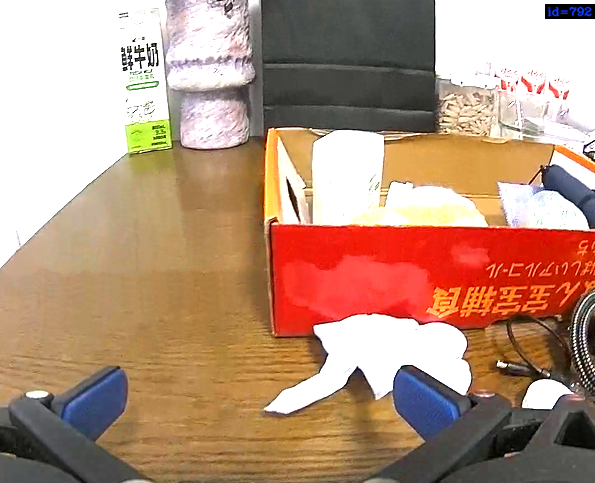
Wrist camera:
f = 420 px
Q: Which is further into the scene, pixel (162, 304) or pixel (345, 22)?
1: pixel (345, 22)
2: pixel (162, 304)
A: 1
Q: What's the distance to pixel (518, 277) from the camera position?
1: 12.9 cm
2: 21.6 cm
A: 2
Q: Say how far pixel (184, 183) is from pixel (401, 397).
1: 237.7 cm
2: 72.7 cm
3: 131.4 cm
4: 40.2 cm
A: 4
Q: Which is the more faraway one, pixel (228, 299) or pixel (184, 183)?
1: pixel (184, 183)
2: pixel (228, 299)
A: 1
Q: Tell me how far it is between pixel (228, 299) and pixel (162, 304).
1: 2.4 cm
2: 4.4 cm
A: 2
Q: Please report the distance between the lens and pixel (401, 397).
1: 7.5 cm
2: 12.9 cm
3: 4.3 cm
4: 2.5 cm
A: 2
